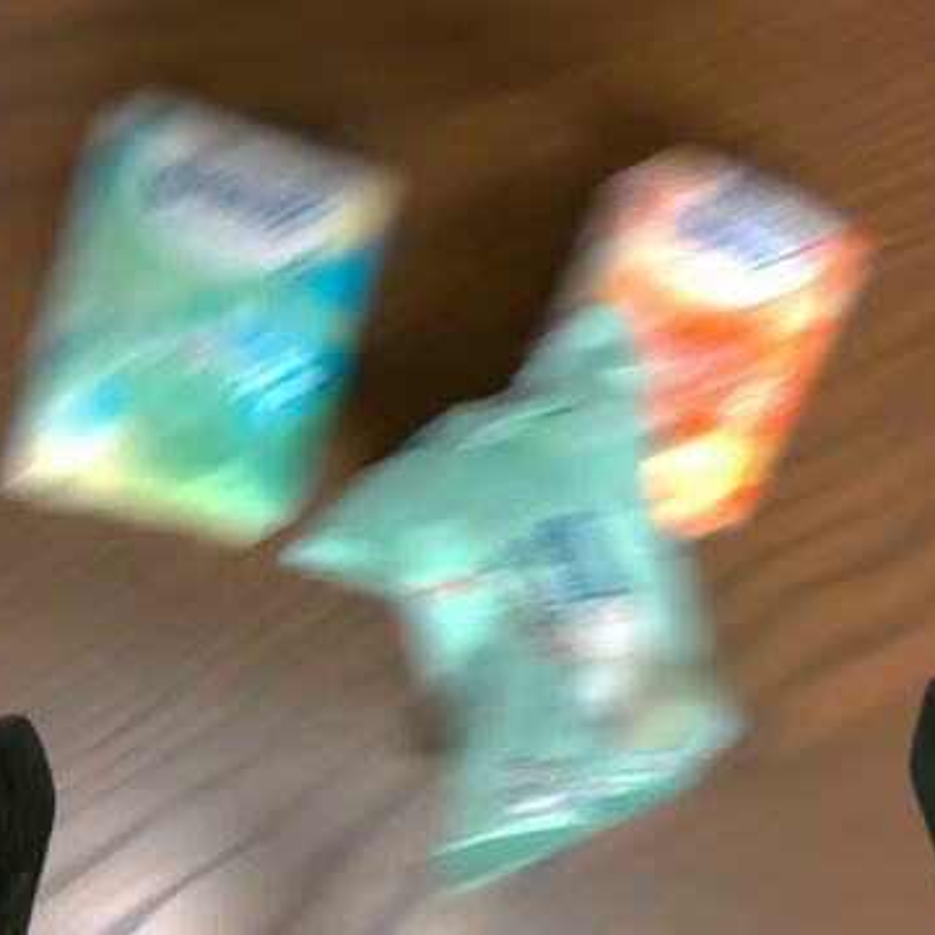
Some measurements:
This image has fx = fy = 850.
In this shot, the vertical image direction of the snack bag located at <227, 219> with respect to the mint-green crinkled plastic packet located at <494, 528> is up.
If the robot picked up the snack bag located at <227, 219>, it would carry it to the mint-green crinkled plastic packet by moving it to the right in the frame.
